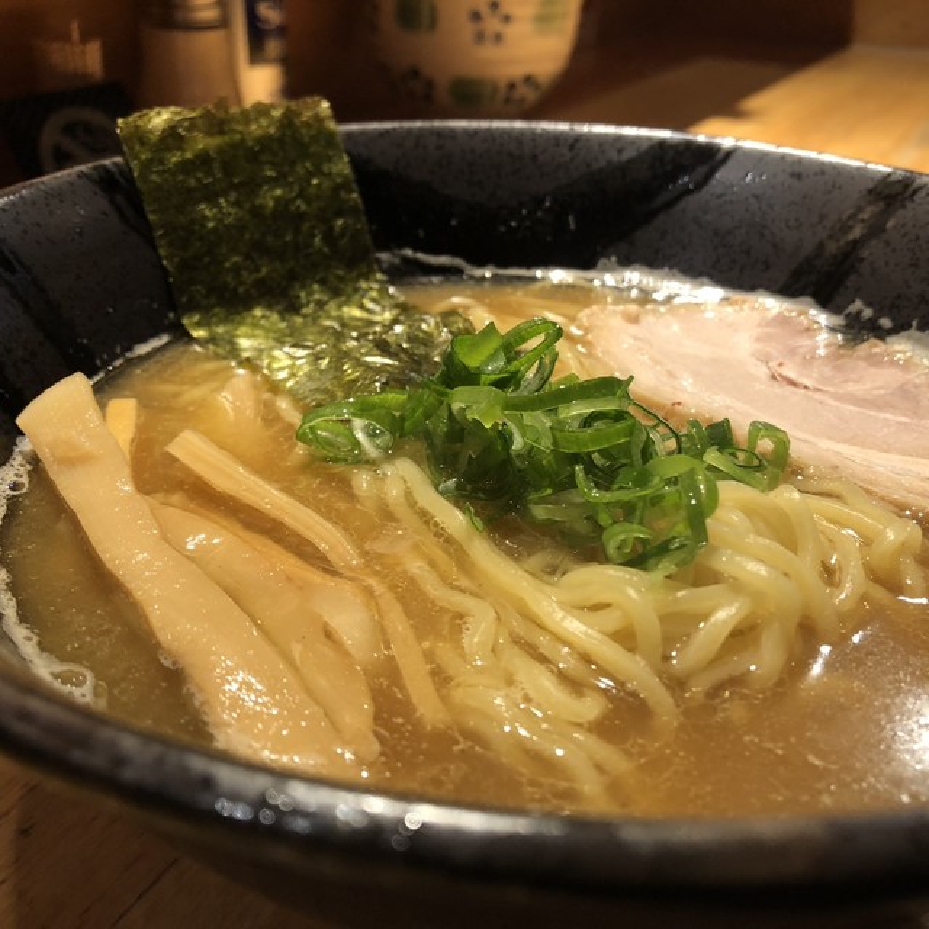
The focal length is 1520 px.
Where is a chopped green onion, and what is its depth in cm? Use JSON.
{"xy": [555, 446], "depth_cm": 23.2}
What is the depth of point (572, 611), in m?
0.222
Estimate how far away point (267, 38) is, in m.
0.344
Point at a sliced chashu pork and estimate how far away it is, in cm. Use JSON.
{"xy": [778, 382], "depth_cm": 28.9}
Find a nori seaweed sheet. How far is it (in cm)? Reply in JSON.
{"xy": [276, 246], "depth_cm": 30.8}
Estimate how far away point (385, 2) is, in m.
0.379
